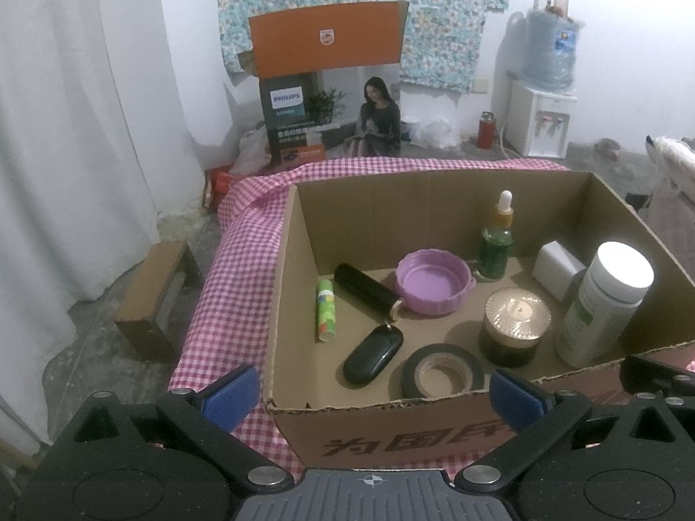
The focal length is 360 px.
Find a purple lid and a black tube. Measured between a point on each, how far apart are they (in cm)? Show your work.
Purple lid: pixel (434, 288), depth ≈ 34.5 cm
Black tube: pixel (366, 288), depth ≈ 33.6 cm
Difference in the image plane ≈ 6.5 cm
Depth difference = 34.5 - 33.6 = 0.9 cm
Straight-line distance = sqrt(difference in the image plane^2 + depth difference^2) = sqrt(6.5^2 + 0.9^2) = 6.6 cm
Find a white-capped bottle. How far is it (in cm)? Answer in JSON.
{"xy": [606, 300], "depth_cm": 22.2}
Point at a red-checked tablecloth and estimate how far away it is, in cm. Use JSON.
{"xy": [238, 276], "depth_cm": 37.1}
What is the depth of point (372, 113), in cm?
105.8
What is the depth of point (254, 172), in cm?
123.7
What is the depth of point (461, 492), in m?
0.058
